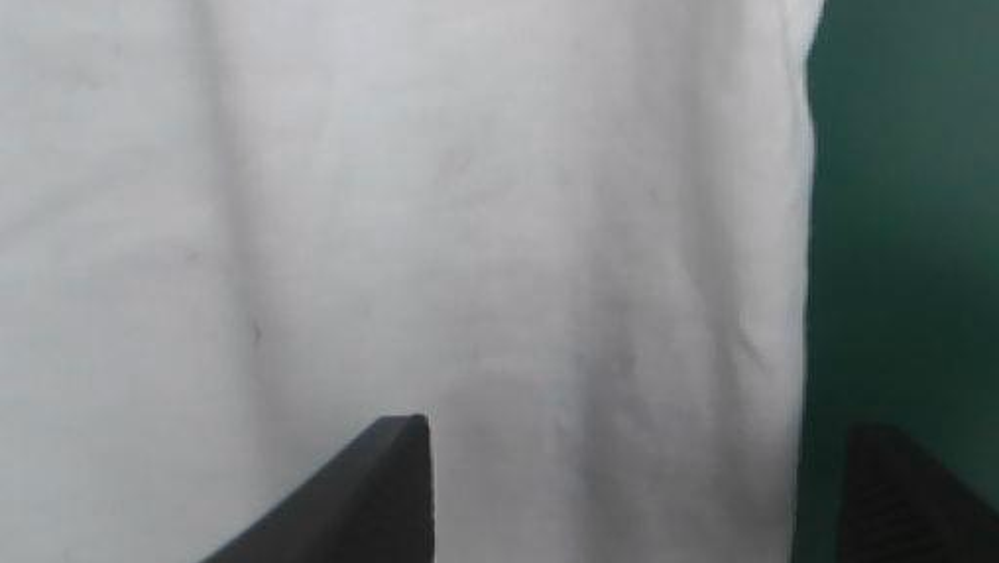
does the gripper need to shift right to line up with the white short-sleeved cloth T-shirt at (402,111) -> no
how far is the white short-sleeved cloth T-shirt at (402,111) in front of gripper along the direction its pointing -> roughly 0.027 meters
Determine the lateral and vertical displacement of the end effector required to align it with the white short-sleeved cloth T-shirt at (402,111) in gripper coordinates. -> 0.032 meters left / 0.042 meters up
